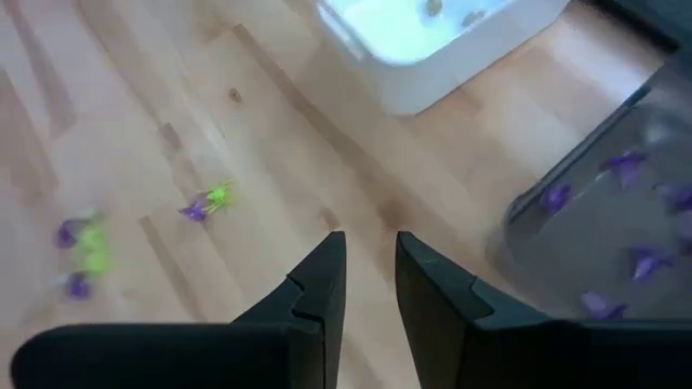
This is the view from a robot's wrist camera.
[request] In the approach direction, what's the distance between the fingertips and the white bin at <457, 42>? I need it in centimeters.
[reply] 13.3 cm
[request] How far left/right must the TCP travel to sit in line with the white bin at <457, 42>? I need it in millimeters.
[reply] right by 58 mm
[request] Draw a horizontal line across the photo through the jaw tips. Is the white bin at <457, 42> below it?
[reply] no
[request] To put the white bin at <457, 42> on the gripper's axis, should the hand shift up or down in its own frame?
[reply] up
